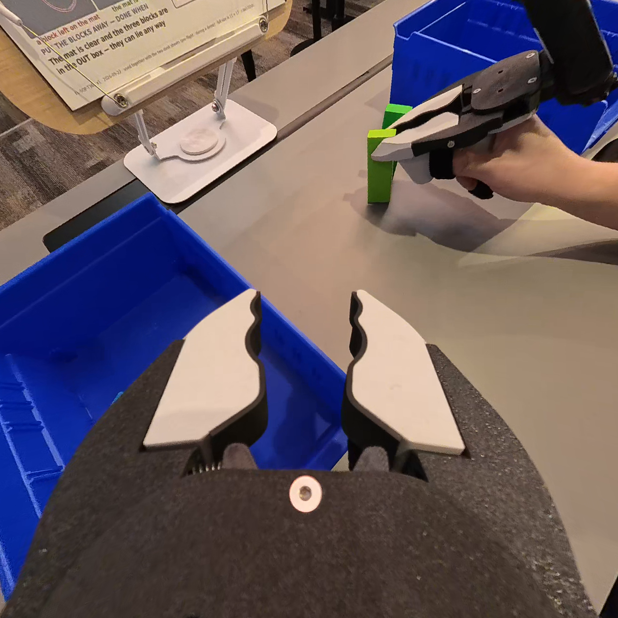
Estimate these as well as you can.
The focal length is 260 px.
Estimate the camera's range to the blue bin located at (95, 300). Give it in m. 0.284
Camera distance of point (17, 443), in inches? 7.9
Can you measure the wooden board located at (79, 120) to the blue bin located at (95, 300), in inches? 7.1
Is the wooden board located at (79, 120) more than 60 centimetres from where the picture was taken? No.
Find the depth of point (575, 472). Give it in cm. 23.1
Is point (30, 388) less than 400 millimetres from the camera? Yes.
